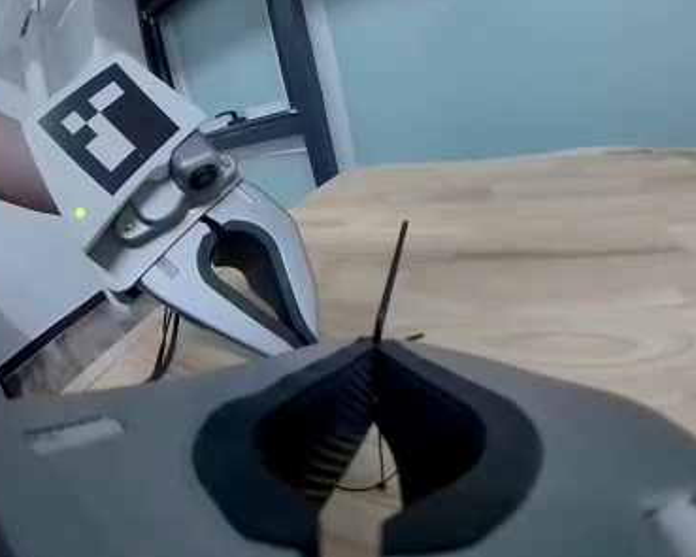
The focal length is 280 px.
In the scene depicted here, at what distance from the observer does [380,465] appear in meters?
0.167

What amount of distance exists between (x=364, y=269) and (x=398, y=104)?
0.853 meters

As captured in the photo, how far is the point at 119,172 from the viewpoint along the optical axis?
4.55 inches

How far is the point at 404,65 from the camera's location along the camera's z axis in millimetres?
793

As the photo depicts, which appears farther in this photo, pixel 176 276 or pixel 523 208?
pixel 523 208

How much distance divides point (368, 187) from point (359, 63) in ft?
2.167

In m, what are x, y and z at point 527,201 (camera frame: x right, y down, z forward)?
(0.257, -0.100, 0.352)

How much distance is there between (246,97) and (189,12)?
58.7 centimetres

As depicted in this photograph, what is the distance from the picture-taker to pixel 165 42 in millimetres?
1081

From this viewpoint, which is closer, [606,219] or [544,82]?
[606,219]

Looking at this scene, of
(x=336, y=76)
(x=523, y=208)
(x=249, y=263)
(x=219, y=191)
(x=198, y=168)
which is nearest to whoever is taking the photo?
(x=198, y=168)

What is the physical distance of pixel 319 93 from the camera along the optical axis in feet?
3.103

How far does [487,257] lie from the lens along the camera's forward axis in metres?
0.277

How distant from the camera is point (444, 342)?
0.212 meters

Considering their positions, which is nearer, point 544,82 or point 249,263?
point 249,263

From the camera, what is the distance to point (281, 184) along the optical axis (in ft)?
4.269

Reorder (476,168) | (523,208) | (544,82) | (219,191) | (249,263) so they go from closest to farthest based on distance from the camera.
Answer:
1. (219,191)
2. (249,263)
3. (523,208)
4. (476,168)
5. (544,82)

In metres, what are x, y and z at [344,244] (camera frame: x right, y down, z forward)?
(-0.005, -0.045, 0.379)

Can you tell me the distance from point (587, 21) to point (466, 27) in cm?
41.1

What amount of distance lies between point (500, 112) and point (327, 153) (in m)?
0.673

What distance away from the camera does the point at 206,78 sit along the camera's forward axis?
3.719 ft

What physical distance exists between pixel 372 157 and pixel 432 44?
0.490 metres

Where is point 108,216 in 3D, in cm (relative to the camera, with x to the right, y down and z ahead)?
(-11.8, -2.3, 11.7)
